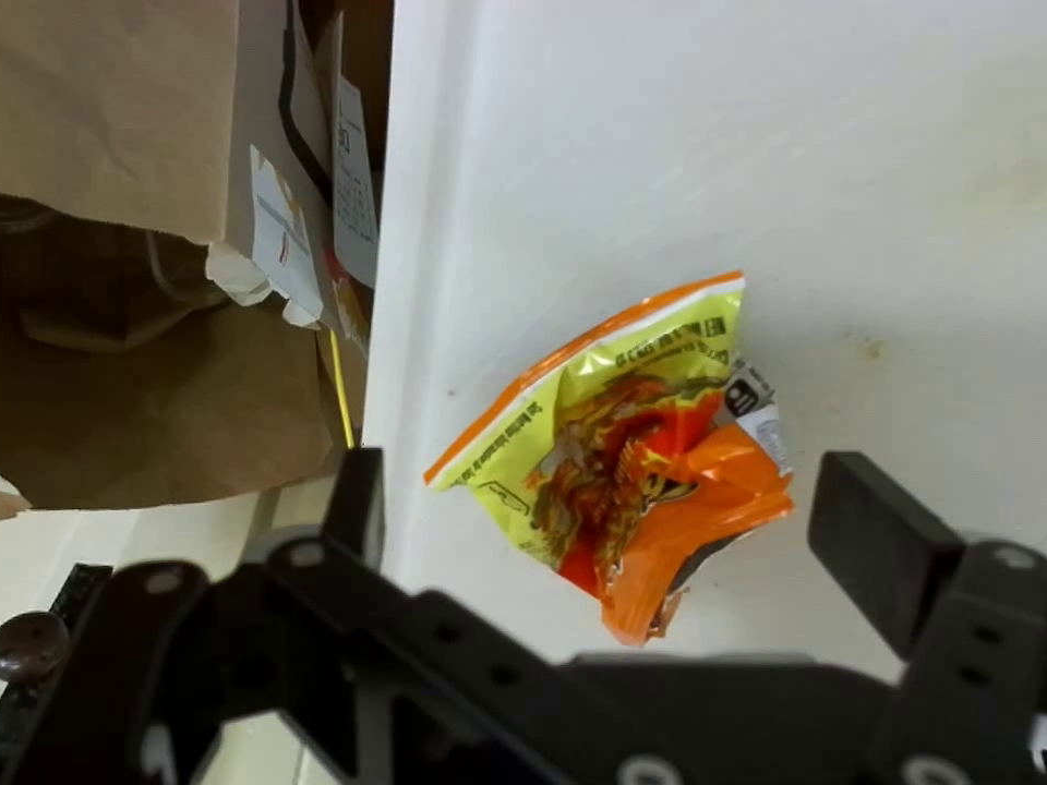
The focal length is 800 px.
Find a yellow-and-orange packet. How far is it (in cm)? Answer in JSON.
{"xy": [620, 465], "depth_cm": 28.2}
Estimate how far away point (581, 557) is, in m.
0.29
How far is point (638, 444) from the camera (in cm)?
26.7
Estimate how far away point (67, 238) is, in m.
0.58
